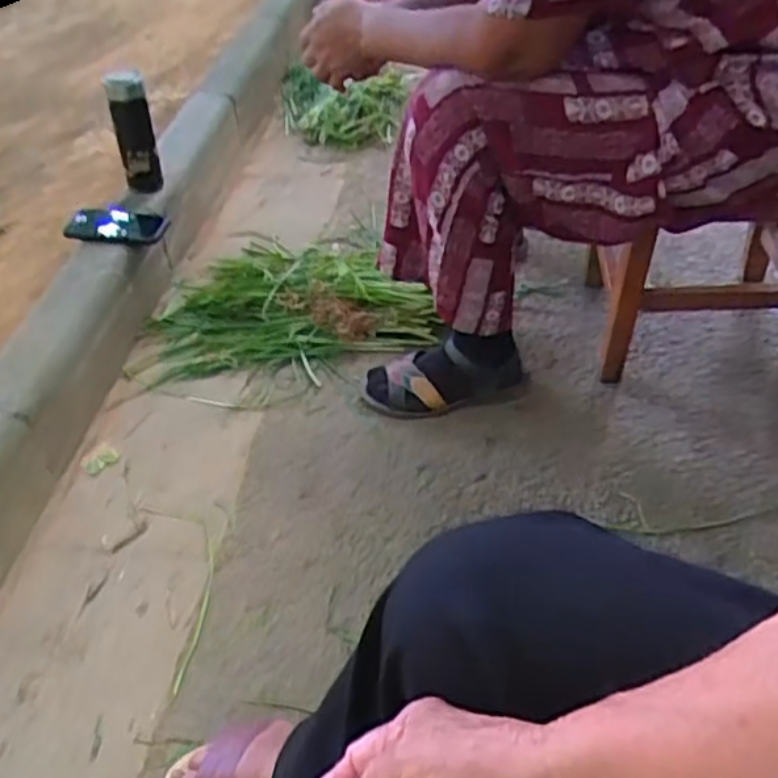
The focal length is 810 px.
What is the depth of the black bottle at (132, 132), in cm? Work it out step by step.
Edges: (120, 71), (150, 193)
True size: about 21.4 cm
Apparent size = sqrt((150 - 120)^2 + (193 - 71)^2) = 126 px
Distance = focal length * true size / apparent size = 810 * 21.4 / 126 = 137.6 cm
